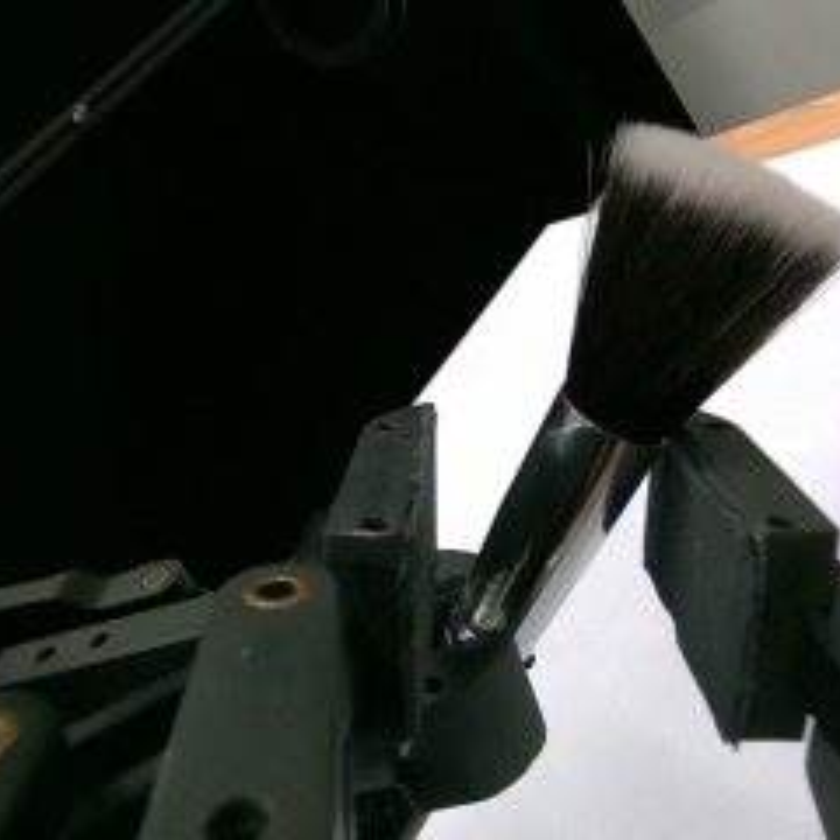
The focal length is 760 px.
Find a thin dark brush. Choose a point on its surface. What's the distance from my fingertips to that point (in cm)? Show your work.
Where the fingertips would meet: pixel (537, 464), depth ~ 11.2 cm
Thin dark brush: pixel (719, 243), depth ~ 7.5 cm
Ahead = object depth - fingertip depth = 7.5 - 11.2 = -3.7 cm
Right of the fingertips ~ 1.5 cm
Down from the fingertips ~ -2.4 cm
Straight-line distance = sqrt(ahead**2 + right**2 + down**2) = sqrt((-3.7)**2 + 1.5**2 + (-2.4)**2) = 4.7 cm
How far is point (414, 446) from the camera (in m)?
0.09
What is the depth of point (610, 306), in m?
0.08
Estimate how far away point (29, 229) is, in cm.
103.0
